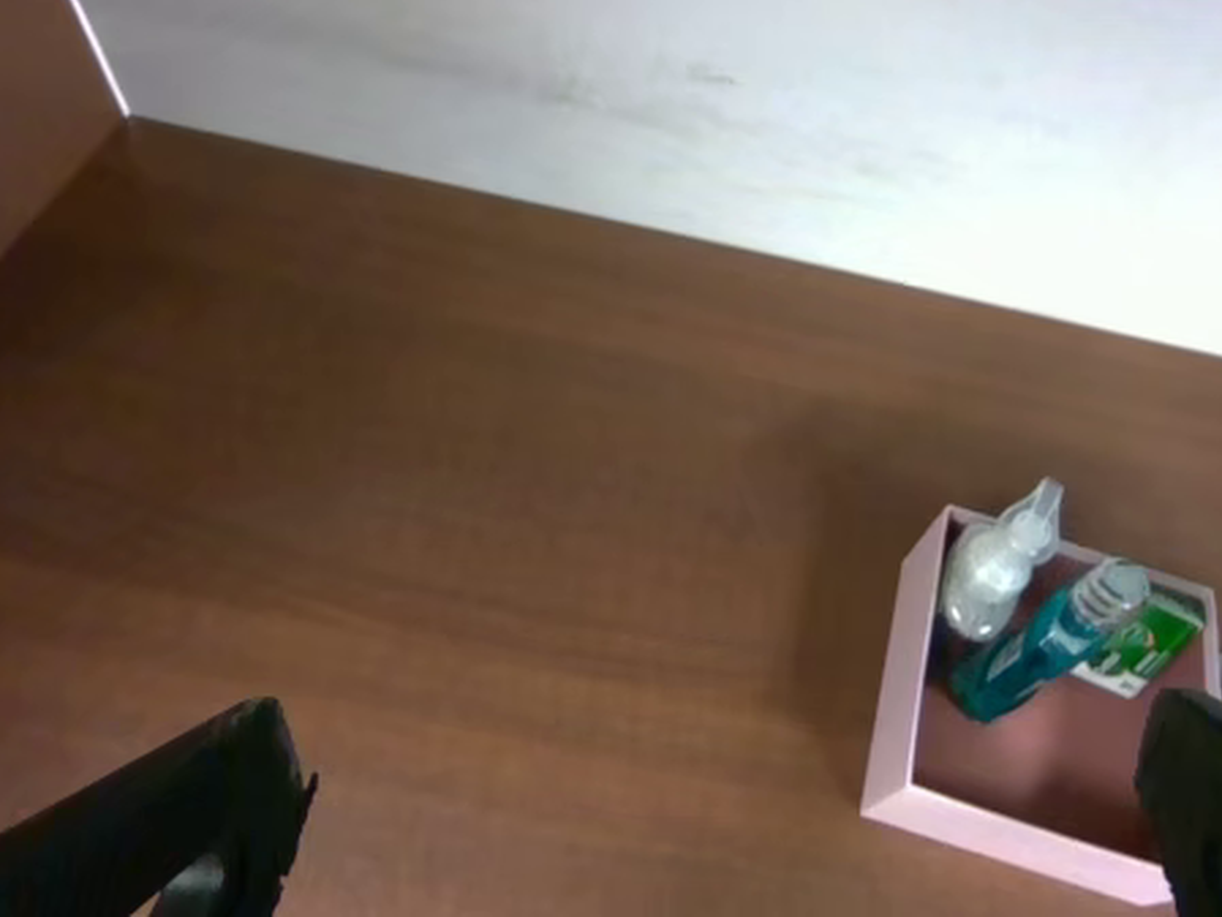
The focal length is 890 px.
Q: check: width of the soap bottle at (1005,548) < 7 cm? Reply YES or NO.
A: YES.
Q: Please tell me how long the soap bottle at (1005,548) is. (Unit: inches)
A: That's around 4 in.
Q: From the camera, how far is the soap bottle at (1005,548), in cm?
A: That's 52 cm.
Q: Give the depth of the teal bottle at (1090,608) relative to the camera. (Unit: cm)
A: 50 cm.
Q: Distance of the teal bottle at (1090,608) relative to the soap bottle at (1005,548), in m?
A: Roughly 0.06 m.
